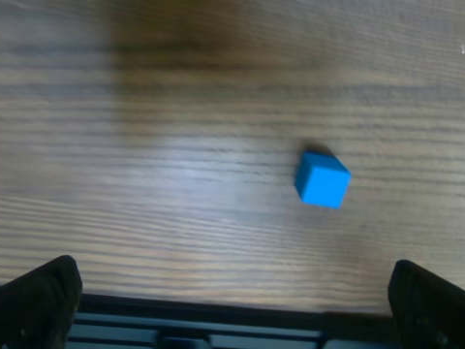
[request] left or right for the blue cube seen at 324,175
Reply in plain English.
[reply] To reach the blue cube seen at 324,175, the hand has to go right.
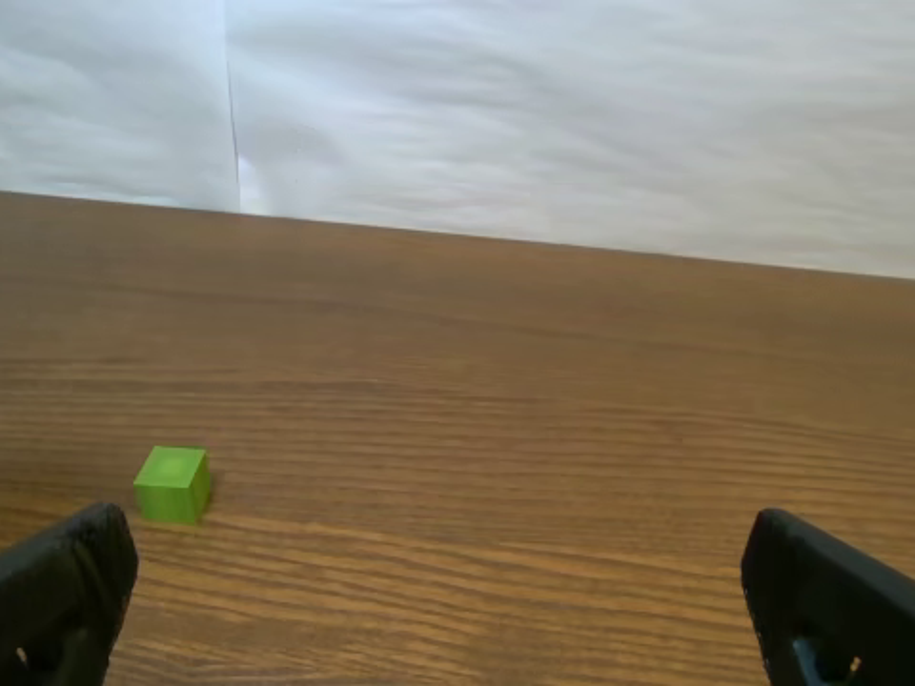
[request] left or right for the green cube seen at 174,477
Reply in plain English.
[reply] To reach the green cube seen at 174,477, the hand has to go left.
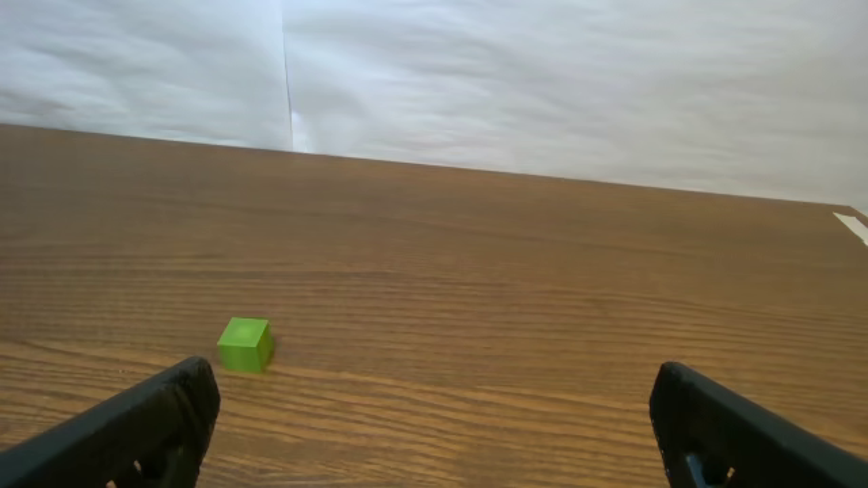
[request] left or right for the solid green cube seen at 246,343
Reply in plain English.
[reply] To reach the solid green cube seen at 246,343, the hand has to go left.
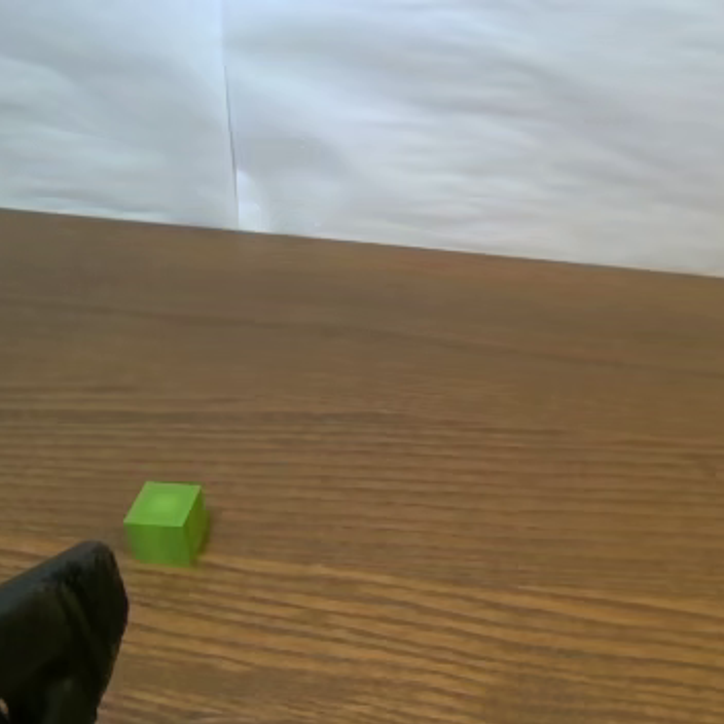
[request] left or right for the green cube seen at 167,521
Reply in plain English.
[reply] To reach the green cube seen at 167,521, the hand has to go left.
